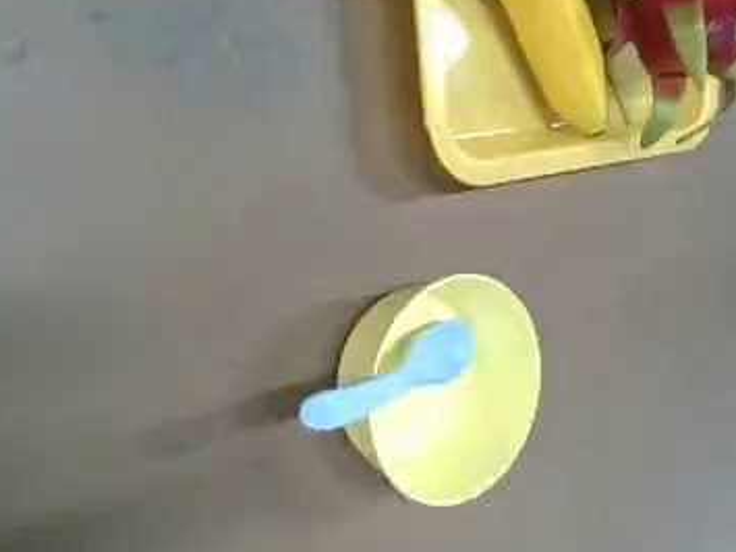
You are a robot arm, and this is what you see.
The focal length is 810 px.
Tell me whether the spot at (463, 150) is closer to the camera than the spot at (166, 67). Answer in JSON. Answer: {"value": false}
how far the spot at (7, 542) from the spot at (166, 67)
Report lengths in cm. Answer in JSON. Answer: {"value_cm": 20.7}
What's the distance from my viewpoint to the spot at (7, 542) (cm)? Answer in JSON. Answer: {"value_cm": 31.8}
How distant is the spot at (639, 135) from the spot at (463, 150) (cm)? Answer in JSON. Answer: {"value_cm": 12.0}
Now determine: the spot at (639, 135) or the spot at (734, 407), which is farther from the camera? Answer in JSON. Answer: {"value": "spot at (734, 407)"}
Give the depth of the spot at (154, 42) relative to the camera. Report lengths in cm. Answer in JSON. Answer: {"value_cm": 34.5}
